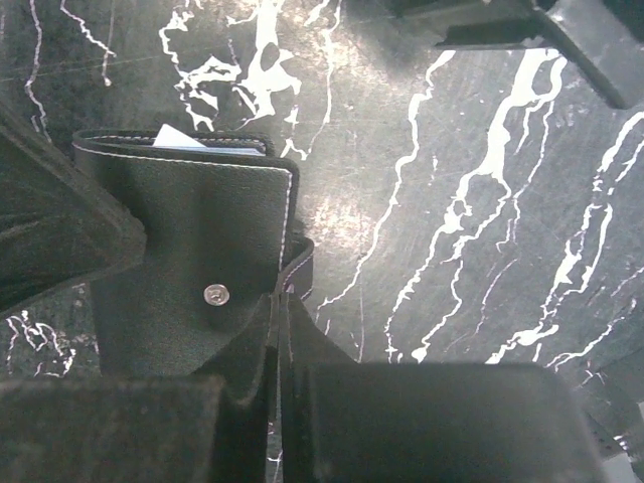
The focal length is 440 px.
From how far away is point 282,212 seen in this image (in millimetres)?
148

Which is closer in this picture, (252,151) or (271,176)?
(271,176)

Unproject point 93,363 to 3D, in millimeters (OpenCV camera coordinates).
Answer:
(-106, 56, 191)

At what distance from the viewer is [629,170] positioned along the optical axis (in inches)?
7.83

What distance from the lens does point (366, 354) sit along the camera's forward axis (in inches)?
8.49

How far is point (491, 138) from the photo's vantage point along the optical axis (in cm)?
18.2

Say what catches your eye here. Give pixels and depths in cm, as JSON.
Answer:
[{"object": "tiny silver snap button", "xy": [213, 294], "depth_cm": 15.6}]

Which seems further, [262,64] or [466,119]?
[466,119]

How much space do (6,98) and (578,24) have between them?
0.562 feet

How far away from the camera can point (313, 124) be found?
16.7cm

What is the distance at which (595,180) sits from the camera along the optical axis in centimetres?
19.8

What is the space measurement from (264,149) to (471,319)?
0.425 ft

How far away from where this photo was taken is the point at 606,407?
0.845 ft

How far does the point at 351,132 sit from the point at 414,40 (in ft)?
0.128

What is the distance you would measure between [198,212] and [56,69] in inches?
2.83

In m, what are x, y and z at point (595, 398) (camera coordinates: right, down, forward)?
(0.152, 0.088, 0.254)

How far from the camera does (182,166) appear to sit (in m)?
0.137

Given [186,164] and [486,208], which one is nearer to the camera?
[186,164]
